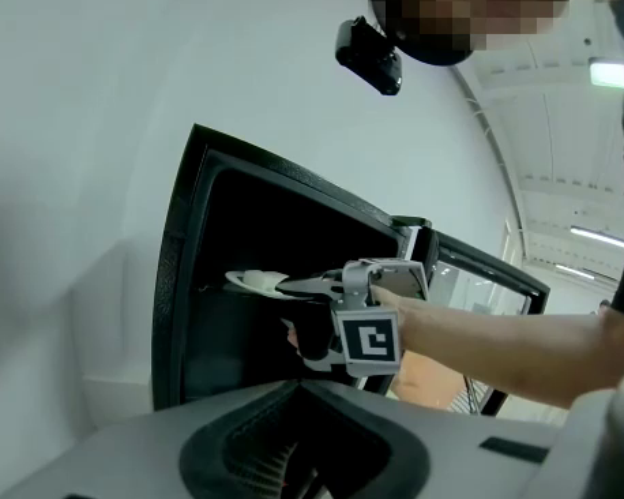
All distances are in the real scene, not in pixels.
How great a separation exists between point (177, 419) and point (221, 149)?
241 mm

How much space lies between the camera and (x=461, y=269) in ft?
1.11

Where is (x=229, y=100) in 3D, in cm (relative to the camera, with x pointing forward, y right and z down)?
(59.2, -26.1, -50.3)

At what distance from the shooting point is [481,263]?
1.054 ft

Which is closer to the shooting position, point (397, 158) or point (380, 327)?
point (380, 327)

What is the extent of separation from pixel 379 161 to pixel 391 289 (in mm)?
884

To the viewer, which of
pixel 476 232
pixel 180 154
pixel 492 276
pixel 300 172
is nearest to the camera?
pixel 300 172

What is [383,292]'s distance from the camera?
214 millimetres

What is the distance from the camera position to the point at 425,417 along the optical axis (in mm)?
57

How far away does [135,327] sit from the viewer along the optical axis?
0.55 metres

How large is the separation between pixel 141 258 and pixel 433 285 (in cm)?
79.2

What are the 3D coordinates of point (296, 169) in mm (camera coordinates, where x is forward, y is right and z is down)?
(255, -19, -101)

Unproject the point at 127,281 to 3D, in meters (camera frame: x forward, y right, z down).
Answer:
(0.521, -0.599, 0.084)

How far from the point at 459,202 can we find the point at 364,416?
180.4 cm

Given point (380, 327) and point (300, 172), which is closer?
point (380, 327)

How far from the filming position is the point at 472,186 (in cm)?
147.7

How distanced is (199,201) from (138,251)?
0.54 m

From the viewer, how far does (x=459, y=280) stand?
0.34 metres

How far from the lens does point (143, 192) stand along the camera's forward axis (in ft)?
1.70

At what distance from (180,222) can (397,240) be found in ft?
1.12

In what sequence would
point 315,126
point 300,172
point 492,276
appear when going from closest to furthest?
point 300,172, point 492,276, point 315,126

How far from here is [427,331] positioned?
18.0 centimetres

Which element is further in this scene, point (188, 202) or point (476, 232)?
point (476, 232)
